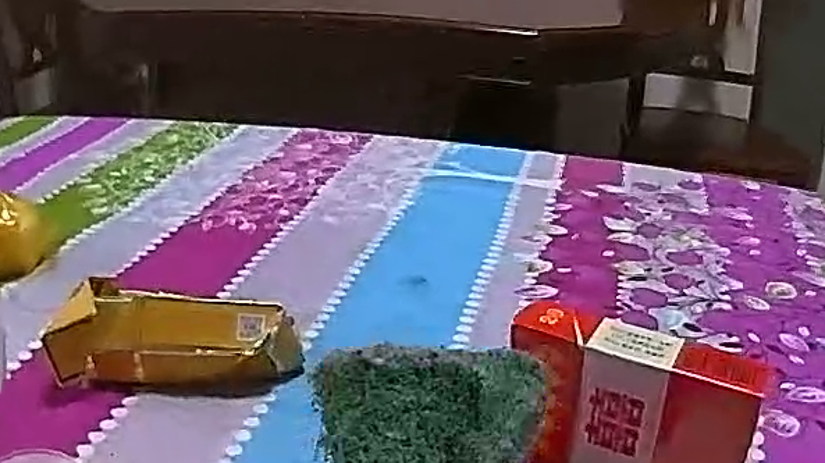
If I'm looking through this camera, how far away is the gold wrapper at (x=107, y=337)? Roughly 0.331 m from the viewpoint.
Looking at this picture, how long is the gold wrapper at (x=107, y=337)? Roughly 0.106 m at its longest.
